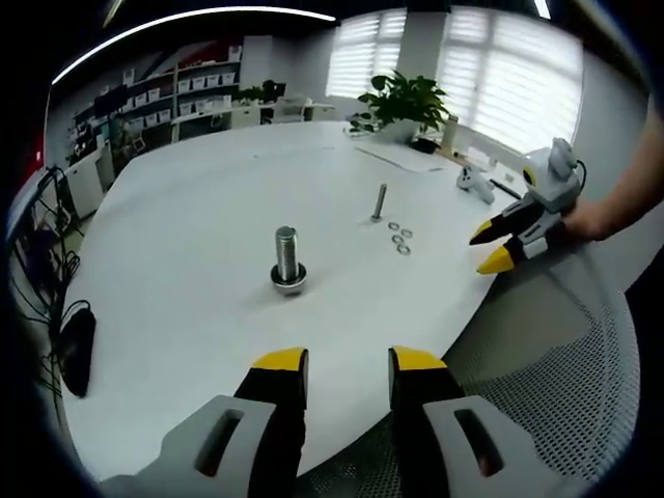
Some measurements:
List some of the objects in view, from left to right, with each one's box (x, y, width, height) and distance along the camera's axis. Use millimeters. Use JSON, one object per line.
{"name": "green potted plant", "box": [351, 71, 98, 71], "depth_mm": 802}
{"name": "white game controller", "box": [457, 165, 38, 39], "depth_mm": 532}

